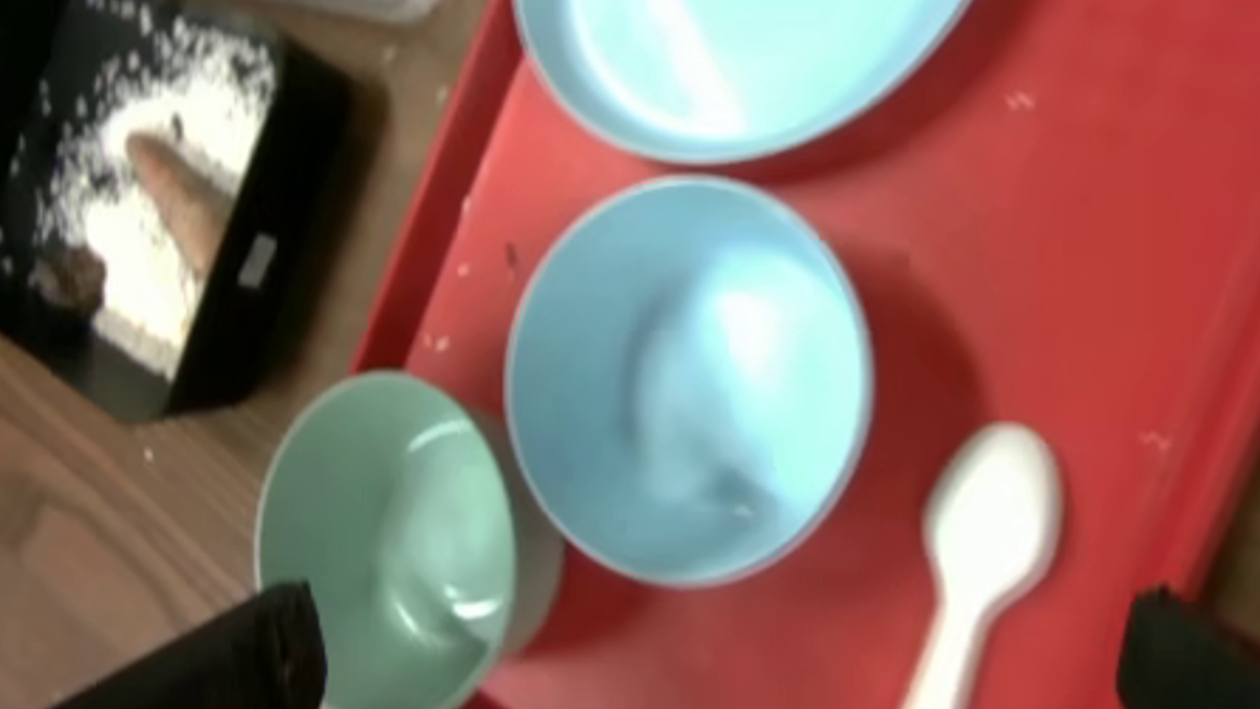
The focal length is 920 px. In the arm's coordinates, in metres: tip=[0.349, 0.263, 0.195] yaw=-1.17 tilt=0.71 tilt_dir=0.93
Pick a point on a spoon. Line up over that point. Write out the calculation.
Spoon: at (973, 580)
Where the gripper would land: (981, 514)
Error right in the image ≈ -0.002 m
Error up in the image ≈ -0.019 m
Image right, in the arm's axes = (cos(yaw), sin(yaw)) = (cos(-1.17), sin(-1.17)) = (0.390, -0.921)
Image up, in the arm's axes = (-sin(yaw), cos(yaw)) = (0.921, 0.390)
Move = error right × image right + error up × image up = -0.002 × (0.390, -0.921) + (-0.019) × (0.921, 0.390) = (-0.018, -0.006) m
Target = tip + move = (0.349, 0.263) + (-0.018, -0.006) = (0.331, 0.257) m
Length of the move = √((-0.018)² + (-0.006)²) = 0.019 m
Lined up before the move (within 0.02 m)? 0.019 < 0.02, so yes
